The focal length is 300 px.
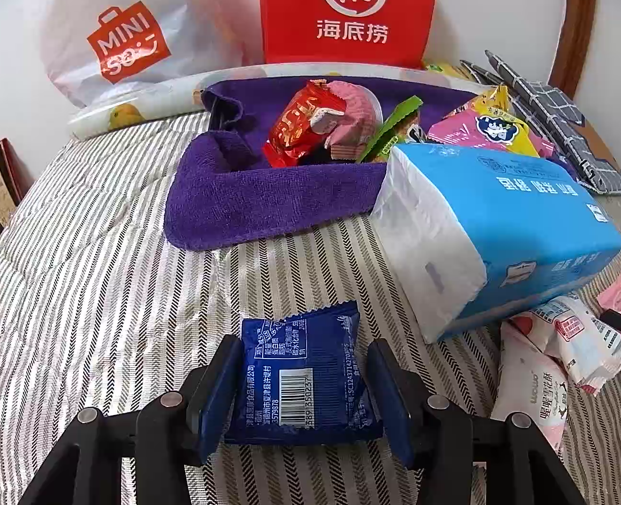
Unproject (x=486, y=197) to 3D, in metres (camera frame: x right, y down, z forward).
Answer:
(0.074, -0.024, 0.107)

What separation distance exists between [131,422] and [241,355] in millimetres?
52

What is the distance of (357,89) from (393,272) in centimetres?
13.9

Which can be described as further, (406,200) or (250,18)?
(250,18)

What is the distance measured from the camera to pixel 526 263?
8.9 cm

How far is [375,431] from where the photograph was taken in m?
0.091

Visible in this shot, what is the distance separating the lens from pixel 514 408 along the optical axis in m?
0.088

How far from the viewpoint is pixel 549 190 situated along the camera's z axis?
120mm

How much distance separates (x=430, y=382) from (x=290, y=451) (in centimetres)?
6.6

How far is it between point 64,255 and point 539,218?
0.283 meters

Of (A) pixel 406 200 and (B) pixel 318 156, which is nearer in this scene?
(A) pixel 406 200

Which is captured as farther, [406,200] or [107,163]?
[107,163]

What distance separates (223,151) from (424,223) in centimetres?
13.5

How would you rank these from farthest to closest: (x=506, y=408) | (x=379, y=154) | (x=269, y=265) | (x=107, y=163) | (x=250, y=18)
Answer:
(x=250, y=18)
(x=107, y=163)
(x=379, y=154)
(x=269, y=265)
(x=506, y=408)

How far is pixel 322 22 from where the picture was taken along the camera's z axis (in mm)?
297

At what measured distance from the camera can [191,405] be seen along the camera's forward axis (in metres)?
0.070

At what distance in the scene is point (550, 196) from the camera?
4.55 inches

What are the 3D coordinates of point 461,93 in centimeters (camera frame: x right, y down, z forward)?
(20.7, -22.2, 32.5)

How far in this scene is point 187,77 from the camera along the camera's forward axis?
277mm

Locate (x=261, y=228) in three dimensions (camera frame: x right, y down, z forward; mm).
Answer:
(-27, -13, 160)

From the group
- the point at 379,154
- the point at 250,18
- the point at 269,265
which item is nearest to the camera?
the point at 269,265

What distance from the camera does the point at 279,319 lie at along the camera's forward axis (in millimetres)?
134

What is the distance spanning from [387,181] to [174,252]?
126mm
